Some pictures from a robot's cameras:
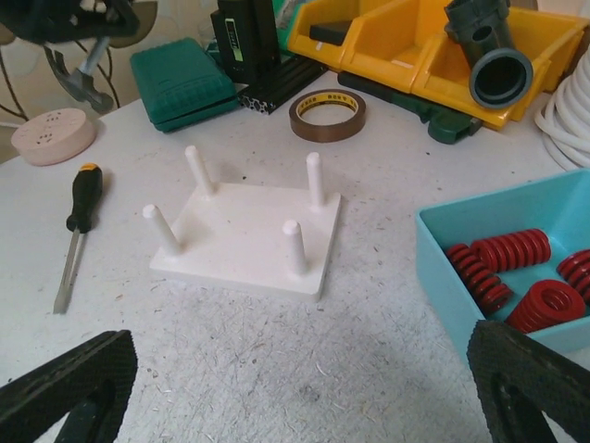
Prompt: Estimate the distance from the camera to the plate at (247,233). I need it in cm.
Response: 34.5 centimeters

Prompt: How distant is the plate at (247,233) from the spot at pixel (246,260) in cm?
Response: 3.2 centimeters

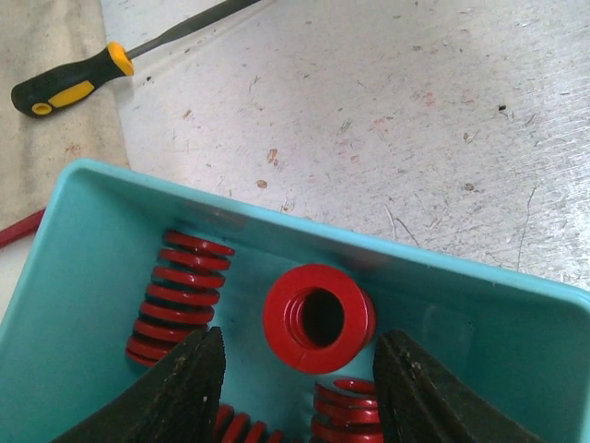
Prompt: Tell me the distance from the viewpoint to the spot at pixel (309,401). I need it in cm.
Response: 14.3 centimeters

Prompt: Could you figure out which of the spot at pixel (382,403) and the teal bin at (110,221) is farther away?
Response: The teal bin at (110,221)

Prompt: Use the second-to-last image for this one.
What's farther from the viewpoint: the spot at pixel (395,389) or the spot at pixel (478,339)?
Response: The spot at pixel (395,389)

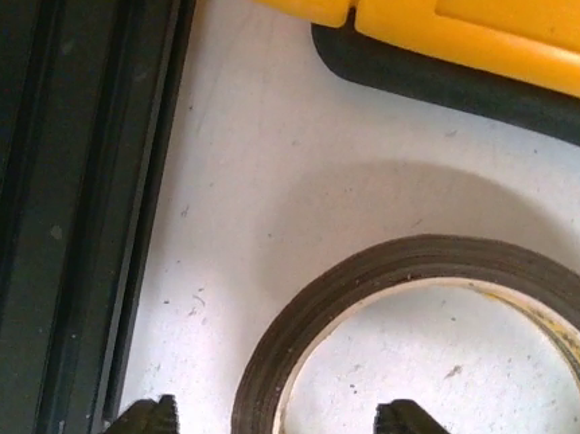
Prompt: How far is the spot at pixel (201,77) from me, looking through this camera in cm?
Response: 14.7 centimeters

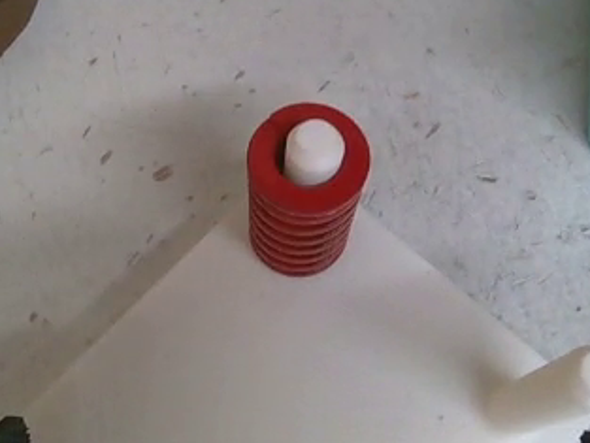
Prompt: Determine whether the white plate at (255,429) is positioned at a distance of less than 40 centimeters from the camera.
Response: Yes

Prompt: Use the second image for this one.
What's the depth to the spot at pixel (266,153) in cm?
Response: 17.5 centimeters

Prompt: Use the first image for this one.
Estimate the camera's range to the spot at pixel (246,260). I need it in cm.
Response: 32.3 centimeters

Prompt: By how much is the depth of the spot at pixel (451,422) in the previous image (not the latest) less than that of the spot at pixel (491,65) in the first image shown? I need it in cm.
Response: 24.0 centimeters

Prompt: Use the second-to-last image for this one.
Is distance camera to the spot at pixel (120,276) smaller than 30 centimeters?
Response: Yes

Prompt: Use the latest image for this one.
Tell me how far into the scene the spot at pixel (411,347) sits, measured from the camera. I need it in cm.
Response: 22.7 centimeters

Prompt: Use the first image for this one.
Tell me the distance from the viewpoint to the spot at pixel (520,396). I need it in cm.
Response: 8.0 centimeters

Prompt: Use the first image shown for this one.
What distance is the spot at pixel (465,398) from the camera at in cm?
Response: 23.9 centimeters

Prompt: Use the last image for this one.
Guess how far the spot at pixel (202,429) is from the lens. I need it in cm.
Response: 21.1 centimeters

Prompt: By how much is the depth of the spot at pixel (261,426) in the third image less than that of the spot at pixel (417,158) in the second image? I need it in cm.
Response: 3.9 centimeters

